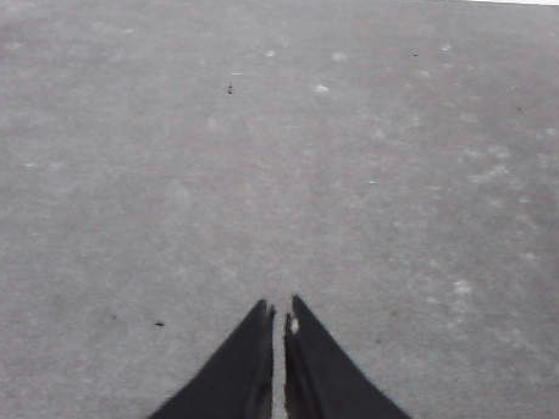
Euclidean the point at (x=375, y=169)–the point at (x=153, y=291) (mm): 174
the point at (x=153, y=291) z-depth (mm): 277
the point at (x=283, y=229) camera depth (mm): 320
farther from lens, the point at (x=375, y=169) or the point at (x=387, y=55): point at (x=387, y=55)
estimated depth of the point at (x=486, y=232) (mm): 327
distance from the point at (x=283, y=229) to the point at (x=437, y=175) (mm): 121
